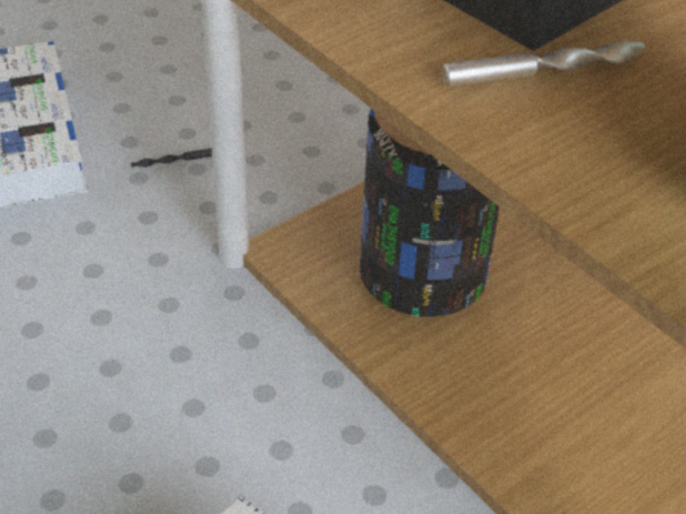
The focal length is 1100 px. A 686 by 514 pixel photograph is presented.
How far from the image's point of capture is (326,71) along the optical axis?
47.4cm

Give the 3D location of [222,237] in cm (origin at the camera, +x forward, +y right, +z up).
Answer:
(62.3, -6.8, 1.1)

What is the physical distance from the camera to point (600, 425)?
552 mm

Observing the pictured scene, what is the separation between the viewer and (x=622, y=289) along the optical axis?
1.251ft

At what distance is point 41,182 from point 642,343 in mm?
364

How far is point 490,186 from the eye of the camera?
0.42 metres

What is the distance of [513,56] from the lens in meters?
0.46

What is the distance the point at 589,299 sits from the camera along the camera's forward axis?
2.019ft

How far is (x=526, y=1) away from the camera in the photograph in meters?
0.47

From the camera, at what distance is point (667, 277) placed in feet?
1.25

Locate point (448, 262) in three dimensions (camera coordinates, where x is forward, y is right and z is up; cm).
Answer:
(56.6, 5.4, -0.3)

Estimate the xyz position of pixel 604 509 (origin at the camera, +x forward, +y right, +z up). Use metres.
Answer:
(0.517, 0.124, -0.120)

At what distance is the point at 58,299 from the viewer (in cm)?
61.6

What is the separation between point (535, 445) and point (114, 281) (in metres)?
0.25
